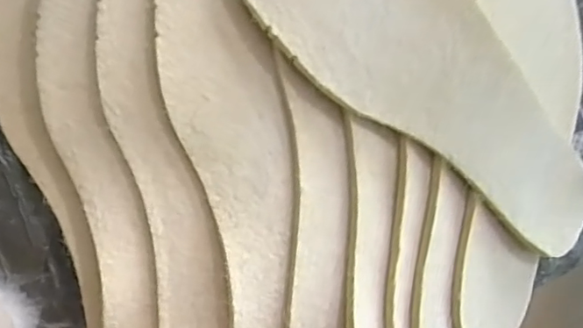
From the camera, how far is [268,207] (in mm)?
309

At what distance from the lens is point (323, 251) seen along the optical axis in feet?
1.04

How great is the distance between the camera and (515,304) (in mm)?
380

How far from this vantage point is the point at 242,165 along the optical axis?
0.30 metres

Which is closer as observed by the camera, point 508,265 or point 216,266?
point 216,266

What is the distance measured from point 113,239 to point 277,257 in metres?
0.09

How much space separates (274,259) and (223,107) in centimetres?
8.7

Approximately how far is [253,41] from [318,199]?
9.3 cm

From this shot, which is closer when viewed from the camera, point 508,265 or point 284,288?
point 284,288

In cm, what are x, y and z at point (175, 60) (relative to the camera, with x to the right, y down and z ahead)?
(-6.2, -5.4, 29.2)

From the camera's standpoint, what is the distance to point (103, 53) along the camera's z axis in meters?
0.29

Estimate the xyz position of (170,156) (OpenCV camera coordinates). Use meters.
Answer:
(-0.066, -0.004, 0.296)

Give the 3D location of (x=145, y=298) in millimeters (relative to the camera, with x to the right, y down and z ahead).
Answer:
(-79, 73, 292)

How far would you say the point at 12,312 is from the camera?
284mm

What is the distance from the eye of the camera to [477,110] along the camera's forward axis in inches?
13.55

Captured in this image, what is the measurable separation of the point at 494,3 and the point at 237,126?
17.7 cm

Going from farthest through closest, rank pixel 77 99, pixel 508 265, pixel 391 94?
1. pixel 508 265
2. pixel 391 94
3. pixel 77 99

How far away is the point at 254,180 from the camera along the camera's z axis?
307 mm

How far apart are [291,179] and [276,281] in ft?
0.18

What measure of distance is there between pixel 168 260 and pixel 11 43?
15.1 centimetres

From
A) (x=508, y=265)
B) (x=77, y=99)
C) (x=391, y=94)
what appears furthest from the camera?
(x=508, y=265)

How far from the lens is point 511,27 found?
1.217 feet
